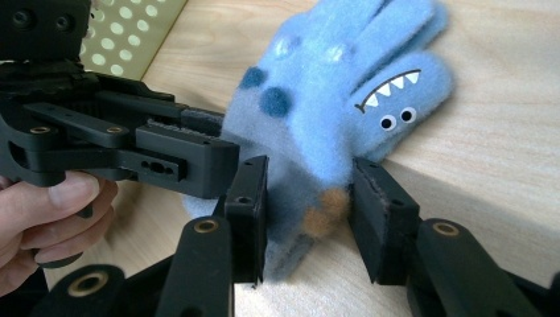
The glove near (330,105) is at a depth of 11cm.
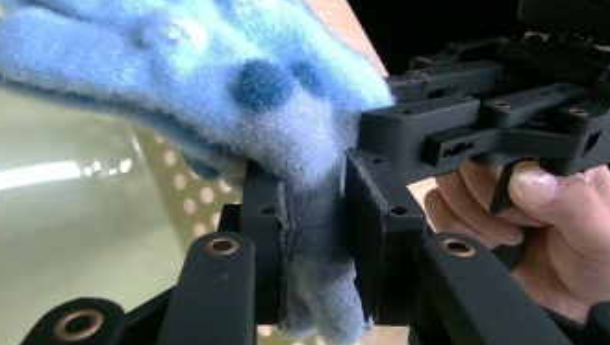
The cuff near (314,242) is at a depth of 8cm.
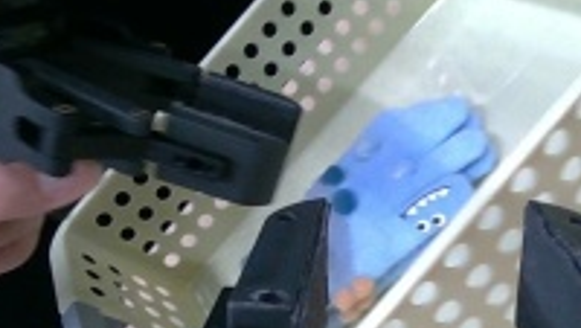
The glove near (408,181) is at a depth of 28cm.
